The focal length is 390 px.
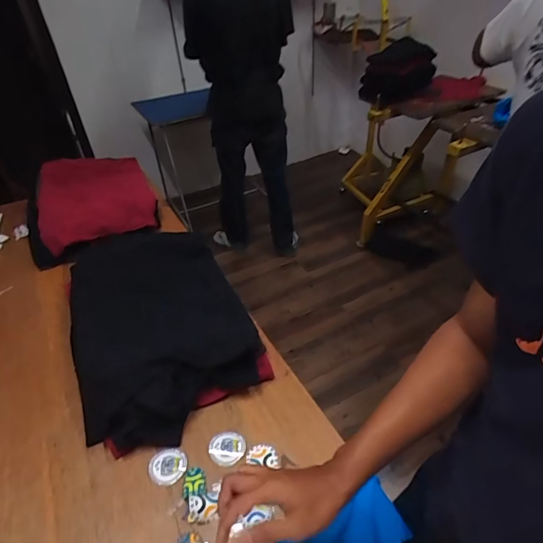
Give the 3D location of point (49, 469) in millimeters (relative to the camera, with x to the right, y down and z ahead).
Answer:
(-385, 344, 681)

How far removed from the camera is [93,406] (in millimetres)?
758

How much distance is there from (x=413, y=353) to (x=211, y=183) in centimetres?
184.9

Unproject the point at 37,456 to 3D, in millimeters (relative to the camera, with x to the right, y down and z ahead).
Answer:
(-420, 333, 705)

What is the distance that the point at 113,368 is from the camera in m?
0.79

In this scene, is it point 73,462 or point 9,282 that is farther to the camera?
point 9,282

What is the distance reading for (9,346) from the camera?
92.1cm

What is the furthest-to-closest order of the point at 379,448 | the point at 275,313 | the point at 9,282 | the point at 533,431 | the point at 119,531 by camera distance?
the point at 275,313, the point at 9,282, the point at 119,531, the point at 379,448, the point at 533,431

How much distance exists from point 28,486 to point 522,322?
0.77 m

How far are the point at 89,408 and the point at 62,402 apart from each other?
2.67 inches

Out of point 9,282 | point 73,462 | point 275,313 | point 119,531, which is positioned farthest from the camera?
point 275,313

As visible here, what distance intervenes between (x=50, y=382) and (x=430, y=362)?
75.5 centimetres

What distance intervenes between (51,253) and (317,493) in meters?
0.98

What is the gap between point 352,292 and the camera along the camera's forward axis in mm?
2162

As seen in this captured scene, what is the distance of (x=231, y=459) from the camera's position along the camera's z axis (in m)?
0.69

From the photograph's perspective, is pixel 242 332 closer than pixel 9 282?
Yes

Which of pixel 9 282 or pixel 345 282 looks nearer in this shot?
pixel 9 282

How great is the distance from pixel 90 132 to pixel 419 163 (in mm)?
1947

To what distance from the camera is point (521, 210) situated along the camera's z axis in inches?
10.71

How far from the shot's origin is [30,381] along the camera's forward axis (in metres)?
0.84

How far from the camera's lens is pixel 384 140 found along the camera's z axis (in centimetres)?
272.3

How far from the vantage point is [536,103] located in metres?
0.27

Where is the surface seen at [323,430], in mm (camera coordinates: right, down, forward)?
(95, 293, 723)
